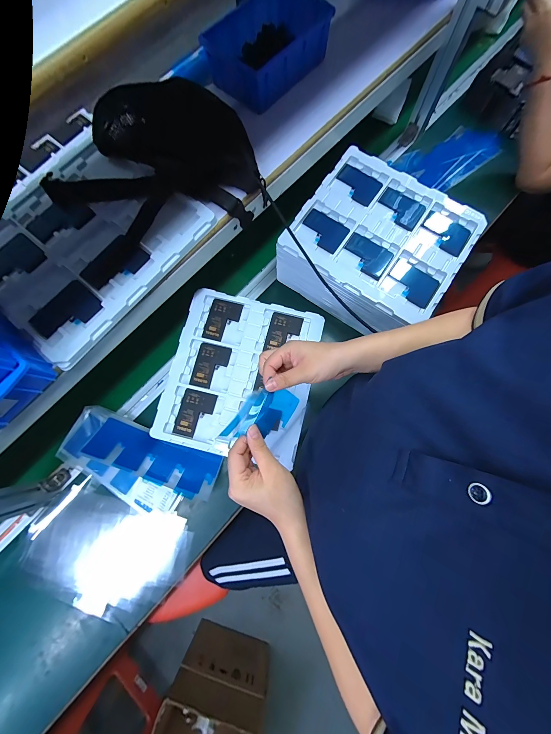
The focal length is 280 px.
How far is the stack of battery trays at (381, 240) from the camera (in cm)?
60.3
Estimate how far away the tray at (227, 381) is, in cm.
56.1
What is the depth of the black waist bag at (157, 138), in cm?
44.0
